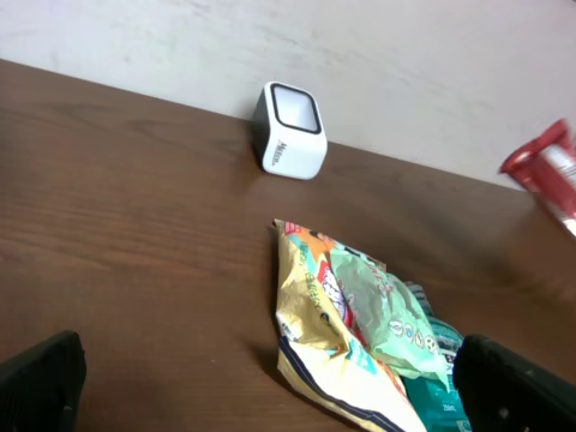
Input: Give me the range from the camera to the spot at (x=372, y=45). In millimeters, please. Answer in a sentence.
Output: From the lens, the spot at (x=372, y=45) is about 623 millimeters away.
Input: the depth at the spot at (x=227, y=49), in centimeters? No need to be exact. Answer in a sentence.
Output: Measured from the camera, the spot at (x=227, y=49) is 56 centimeters away.
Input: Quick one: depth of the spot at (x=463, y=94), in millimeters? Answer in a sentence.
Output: The spot at (x=463, y=94) lies at roughly 739 millimeters from the camera.
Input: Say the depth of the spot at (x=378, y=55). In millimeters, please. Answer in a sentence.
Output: The estimated depth of the spot at (x=378, y=55) from the camera is 639 millimeters.
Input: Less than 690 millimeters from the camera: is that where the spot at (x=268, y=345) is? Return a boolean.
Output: True
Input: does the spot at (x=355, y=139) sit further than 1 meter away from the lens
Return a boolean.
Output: False
